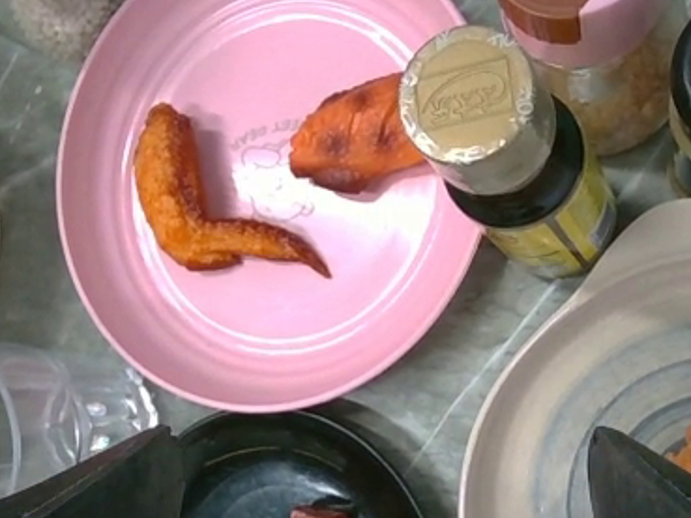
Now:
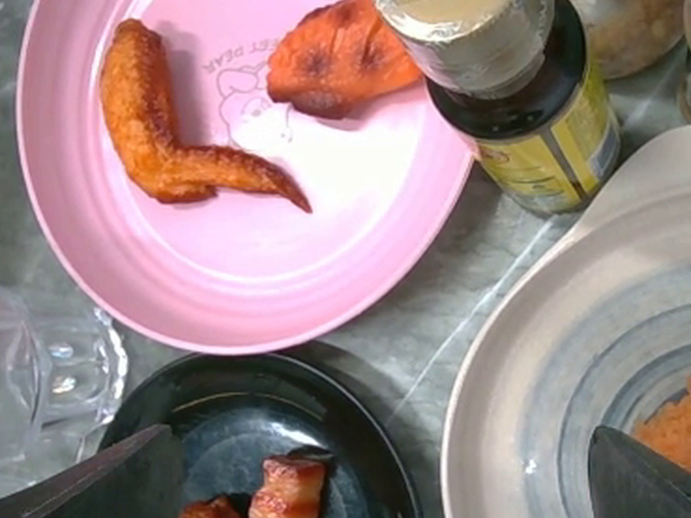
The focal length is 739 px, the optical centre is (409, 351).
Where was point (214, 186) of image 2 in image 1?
[240, 254]
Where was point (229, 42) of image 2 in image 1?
[253, 122]
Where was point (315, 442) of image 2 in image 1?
[337, 492]
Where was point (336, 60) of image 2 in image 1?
[353, 141]
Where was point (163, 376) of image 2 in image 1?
[194, 433]
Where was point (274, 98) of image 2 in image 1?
[296, 174]
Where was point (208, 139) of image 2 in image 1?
[234, 211]
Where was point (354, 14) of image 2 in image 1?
[370, 99]
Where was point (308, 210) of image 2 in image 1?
[327, 276]
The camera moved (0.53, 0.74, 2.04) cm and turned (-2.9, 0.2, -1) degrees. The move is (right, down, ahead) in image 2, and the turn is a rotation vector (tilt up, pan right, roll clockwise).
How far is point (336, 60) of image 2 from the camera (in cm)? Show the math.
Same point in image 1: (353, 141)
Lens distortion: small
Without the rotation = (353, 141) rotated by (2.9, -0.2, 1) degrees = (354, 99)
Parallax in y = 99 - 60 = 39 px
Pixels from centre = 99 - 351 = -252 px
Depth = (focal length * move down - pixels from centre * move ahead) / parallax = (739 * 0.74 - (-252) * 2.04) / 39 = (546.86 - (-514.08)) / 39 = 1060.94 / 39 = 27.2 cm
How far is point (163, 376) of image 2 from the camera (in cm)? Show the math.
Same point in image 1: (194, 433)
Lens distortion: small
Without the rotation = (194, 433) rotated by (2.9, -0.2, 1) degrees = (191, 392)
Parallax in x = 191 - 163 = 28 px
Pixels from centre = 191 - 409 = -218 px
Depth = (focal length * move right - pixels from centre * move ahead) / parallax = (739 * 0.53 - (-218) * 2.04) / 28 = (391.67 - (-444.72)) / 28 = 836.39 / 28 = 29.9 cm
